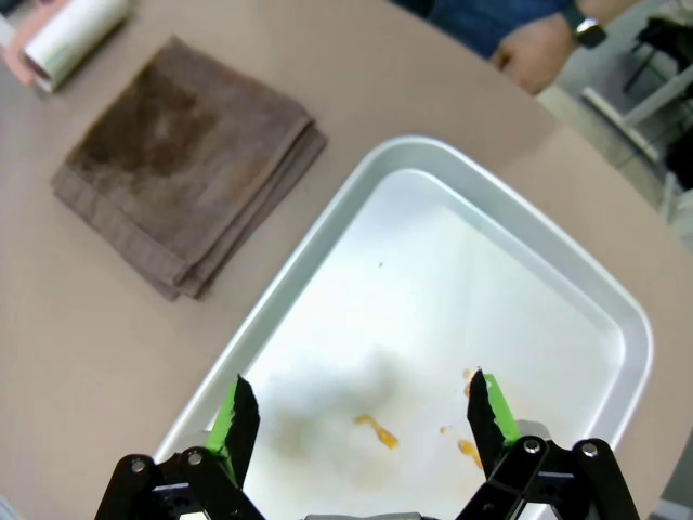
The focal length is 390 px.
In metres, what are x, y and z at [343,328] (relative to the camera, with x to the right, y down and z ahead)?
(-0.002, 0.041, 0.263)

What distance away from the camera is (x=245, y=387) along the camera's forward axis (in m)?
0.134

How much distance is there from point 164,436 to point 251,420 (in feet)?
0.526

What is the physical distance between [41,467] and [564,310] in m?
0.444

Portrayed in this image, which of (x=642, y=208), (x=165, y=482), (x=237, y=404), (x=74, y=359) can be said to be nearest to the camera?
(x=165, y=482)

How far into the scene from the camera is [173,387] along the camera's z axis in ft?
0.807

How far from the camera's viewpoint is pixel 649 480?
0.259m

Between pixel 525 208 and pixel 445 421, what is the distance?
0.538 feet

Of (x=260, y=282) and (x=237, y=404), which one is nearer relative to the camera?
(x=237, y=404)

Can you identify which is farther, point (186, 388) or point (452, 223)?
point (452, 223)

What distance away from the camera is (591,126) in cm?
141.3

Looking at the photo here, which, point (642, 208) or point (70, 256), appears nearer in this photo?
point (70, 256)

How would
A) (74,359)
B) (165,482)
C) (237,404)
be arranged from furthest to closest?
1. (74,359)
2. (237,404)
3. (165,482)

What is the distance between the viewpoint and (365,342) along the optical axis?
26.3 cm

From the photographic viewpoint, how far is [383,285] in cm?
27.1

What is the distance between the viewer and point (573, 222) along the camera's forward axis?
298mm

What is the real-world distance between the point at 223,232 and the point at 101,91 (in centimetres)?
18.7

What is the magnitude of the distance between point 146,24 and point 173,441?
14.14 inches

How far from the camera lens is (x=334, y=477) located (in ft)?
0.801

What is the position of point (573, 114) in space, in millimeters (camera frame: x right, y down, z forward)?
(971, -659, 1415)

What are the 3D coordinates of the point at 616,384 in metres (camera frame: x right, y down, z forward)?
(0.230, 0.099, 0.272)

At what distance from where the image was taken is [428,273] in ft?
0.904

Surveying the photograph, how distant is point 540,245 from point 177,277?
10.43 inches
